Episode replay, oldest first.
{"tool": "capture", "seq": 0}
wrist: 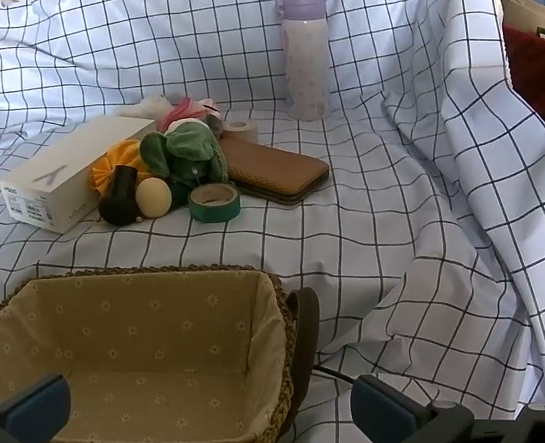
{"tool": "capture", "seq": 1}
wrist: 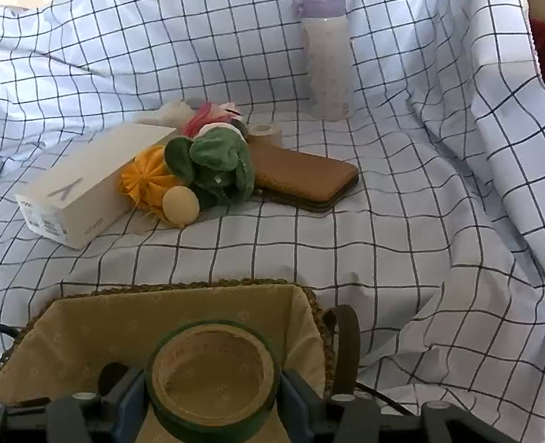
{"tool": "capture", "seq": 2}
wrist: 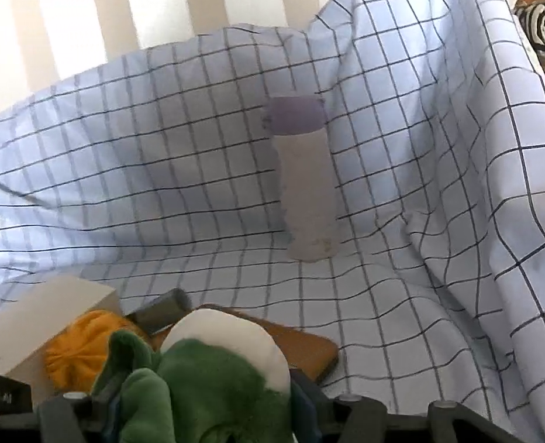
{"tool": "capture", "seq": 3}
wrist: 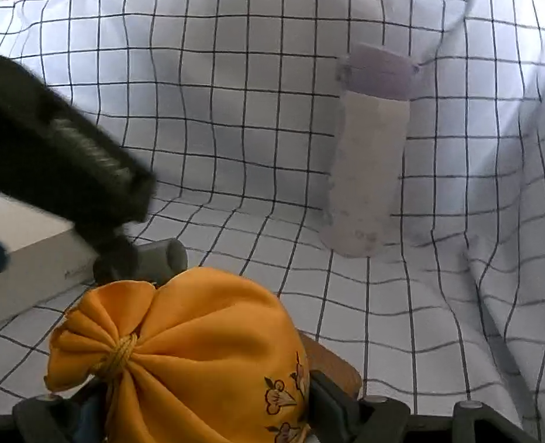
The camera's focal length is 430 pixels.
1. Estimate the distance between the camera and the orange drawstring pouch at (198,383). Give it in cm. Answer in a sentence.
The z-distance from the camera to the orange drawstring pouch at (198,383) is 9.8 cm.
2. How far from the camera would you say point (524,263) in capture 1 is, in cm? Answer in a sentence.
Along the camera's viewing axis, point (524,263) in capture 1 is 31.9 cm out.
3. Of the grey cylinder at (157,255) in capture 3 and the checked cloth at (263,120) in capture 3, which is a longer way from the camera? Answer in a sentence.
Between the grey cylinder at (157,255) in capture 3 and the checked cloth at (263,120) in capture 3, the object deeper in the scene is the checked cloth.
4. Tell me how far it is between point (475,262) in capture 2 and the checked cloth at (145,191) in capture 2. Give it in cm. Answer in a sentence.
A straight line from point (475,262) in capture 2 to the checked cloth at (145,191) in capture 2 would be 39.8 cm long.
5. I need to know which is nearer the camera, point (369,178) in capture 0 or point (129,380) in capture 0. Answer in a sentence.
Looking at point (369,178) in capture 0 and point (129,380) in capture 0, the camera sits closer to point (129,380) in capture 0.
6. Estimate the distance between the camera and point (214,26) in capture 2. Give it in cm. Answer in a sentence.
Point (214,26) in capture 2 sits 55.1 cm from the camera.
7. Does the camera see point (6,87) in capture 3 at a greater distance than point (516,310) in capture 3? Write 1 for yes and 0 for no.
0
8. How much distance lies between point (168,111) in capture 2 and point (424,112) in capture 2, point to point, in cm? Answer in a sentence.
Point (168,111) in capture 2 and point (424,112) in capture 2 are 31.2 cm apart.
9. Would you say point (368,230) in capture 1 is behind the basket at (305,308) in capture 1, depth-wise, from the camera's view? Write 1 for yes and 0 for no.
1
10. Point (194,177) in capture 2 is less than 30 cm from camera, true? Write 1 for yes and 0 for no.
0
